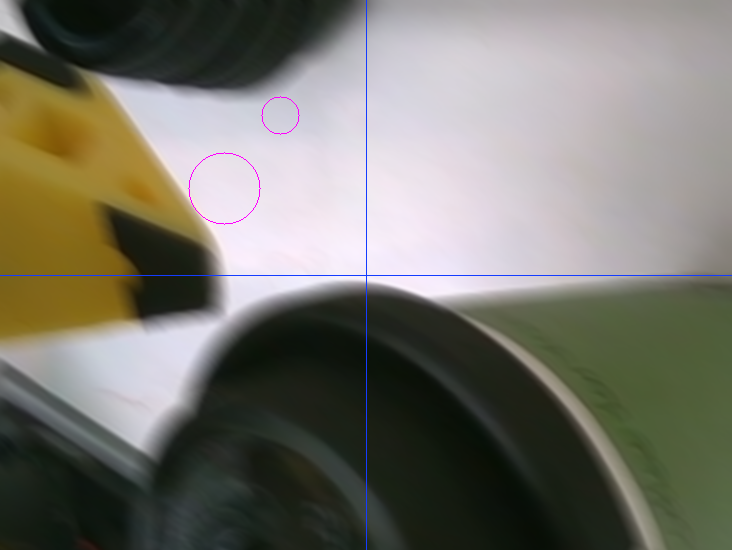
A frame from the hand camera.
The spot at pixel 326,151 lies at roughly 291 millimetres from the camera.
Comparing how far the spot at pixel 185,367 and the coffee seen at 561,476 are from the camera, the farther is the spot at pixel 185,367.
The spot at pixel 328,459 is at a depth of 103 millimetres.
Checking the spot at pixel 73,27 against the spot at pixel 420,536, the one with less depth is the spot at pixel 420,536.
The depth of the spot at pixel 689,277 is 201 millimetres.
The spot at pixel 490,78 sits 238 millimetres from the camera.
